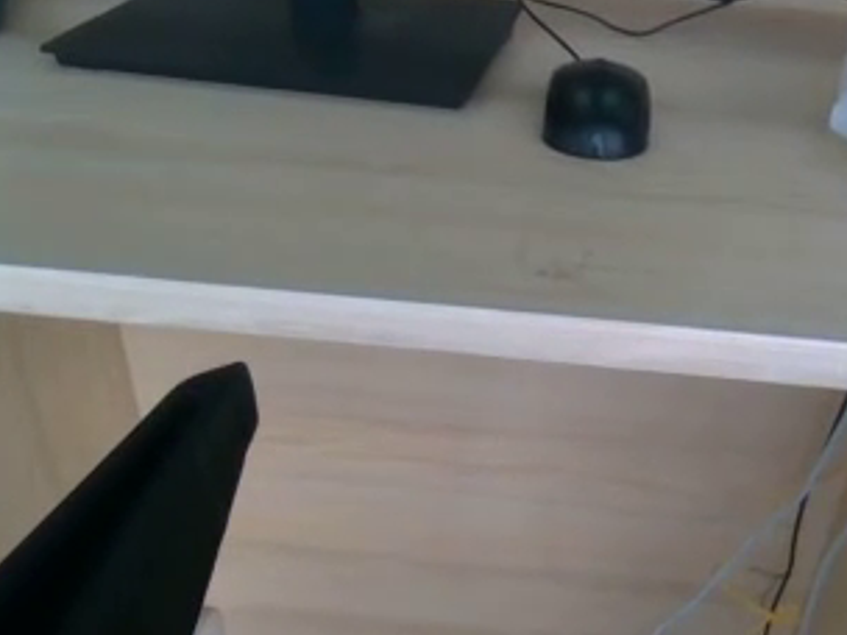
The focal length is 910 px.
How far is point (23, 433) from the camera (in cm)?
72.7
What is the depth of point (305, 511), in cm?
98.7
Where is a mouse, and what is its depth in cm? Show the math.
Position in the image: (594, 107)
Opposite edges: (547, 110), (650, 110)
Size in pixels = 650 - 547 = 103 px
Physical size: about 4.7 cm
Depth = focal length * physical size / size in pixels = 910 * 4.7 / 103 = 41.5 cm
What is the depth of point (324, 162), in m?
0.382
